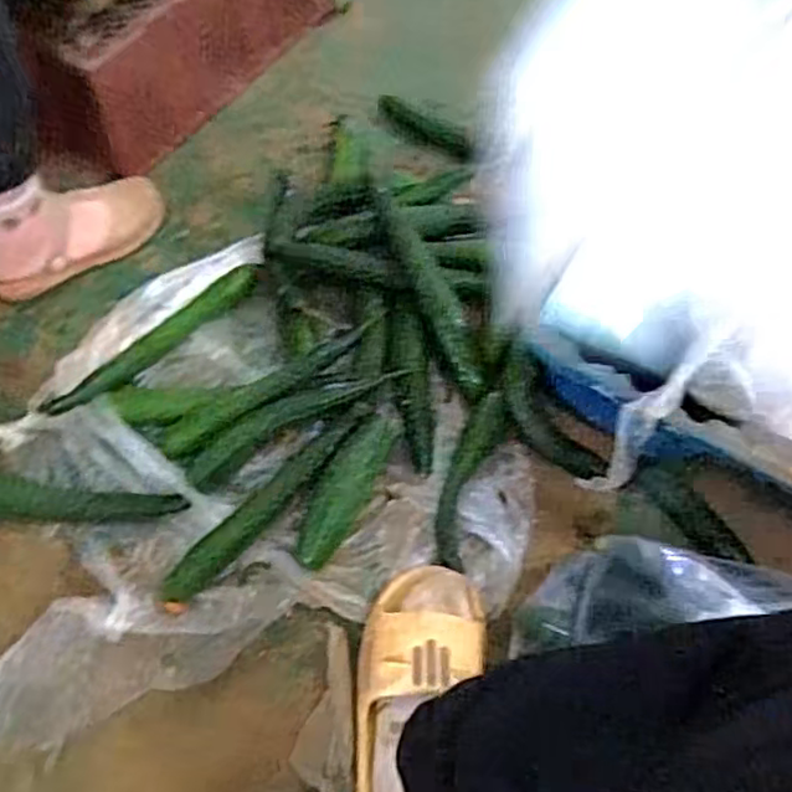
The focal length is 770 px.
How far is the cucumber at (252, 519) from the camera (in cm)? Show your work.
Endpoints: (164, 602), (366, 408)
Real span ≈ 27.2 cm
Apparent span = √((366 − 164)² + (602 − 408)²) = 280 px
Distance from the camera = focal length × real span ÷ apparent span = 770 × 27.2 ÷ 280 = 74.8 cm
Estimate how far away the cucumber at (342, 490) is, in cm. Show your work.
Endpoints: (391, 412), (301, 563)
Real span ≈ 17.5 cm
Apparent span = √((391 − 301)² + (563 − 412)²) = 176 px
Distance from the camera = focal length × real span ÷ apparent span = 770 × 17.5 ÷ 176 = 76.6 cm
